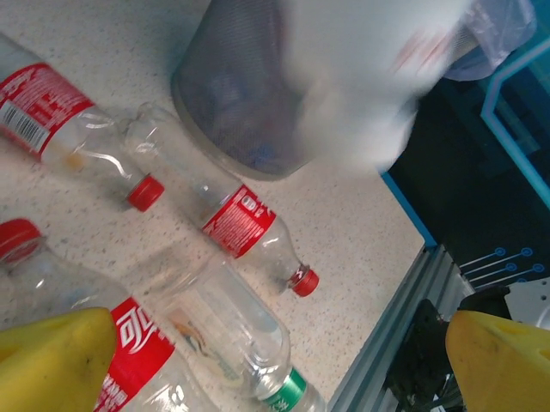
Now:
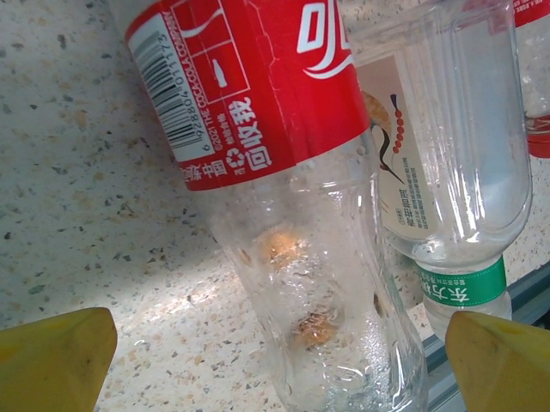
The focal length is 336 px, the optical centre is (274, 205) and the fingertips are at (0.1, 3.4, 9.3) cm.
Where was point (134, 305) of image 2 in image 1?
out of view
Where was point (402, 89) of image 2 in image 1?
[191, 319]
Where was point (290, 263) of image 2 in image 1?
out of view
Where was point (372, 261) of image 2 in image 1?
out of view
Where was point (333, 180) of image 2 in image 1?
[157, 391]
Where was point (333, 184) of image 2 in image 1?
[158, 393]
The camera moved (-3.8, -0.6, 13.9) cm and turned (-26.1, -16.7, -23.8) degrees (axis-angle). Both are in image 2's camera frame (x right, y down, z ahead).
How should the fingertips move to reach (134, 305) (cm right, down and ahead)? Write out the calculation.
Same point in image 1: out of view, so can't triangulate
Depth by eye ≈ 12.7 cm
Right of the camera = (x − centre x) × depth ÷ focal length = (134 − 274) × 12.7 ÷ 336 = -5.3 cm
Down from the camera = (y − centre y) × depth ÷ focal length = (305 − 205) × 12.7 ÷ 336 = 3.8 cm
From the fingertips = (right, down, depth) − fingertips = (-5.3, 3.8, 12.7) − (0.1, 3.4, 9.3) = (-5.4, 0.4, 3.4) cm
If I closed now, would that point be between the fingertips? no
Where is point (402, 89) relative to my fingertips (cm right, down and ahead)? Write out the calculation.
Same point in image 1: (191, 319)
Lens distortion: small
Corrected for the turn = (191, 319) rotated by (26.1, 16.7, 23.8) degrees = (285, 143)
Shift in x = 285 − 402 = -117 px
Pixels from centre = 285 − 274 = 11 px
Depth = (focal length × move right − pixels from centre × move ahead) ÷ shift = (336 × (-3.8) − 11 × 13.9) ÷ (-117) = (-1276.8 − 152.9) ÷ (-117) = -1429.7 ÷ (-117) = 12.2 cm
Right of the camera = (x − centre x) × depth ÷ focal length = (402 − 274) × 12.2 ÷ 336 = 4.6 cm
Down from the camera = (y − centre y) × depth ÷ focal length = (89 − 205) × 12.2 ÷ 336 = -4.2 cm
From the fingertips = (right, down, depth) − fingertips = (4.6, -4.2, 12.2) − (0.1, 3.4, 9.3) = (4.5, -7.6, 2.9) cm
If I closed now, would that point be between the fingertips? no
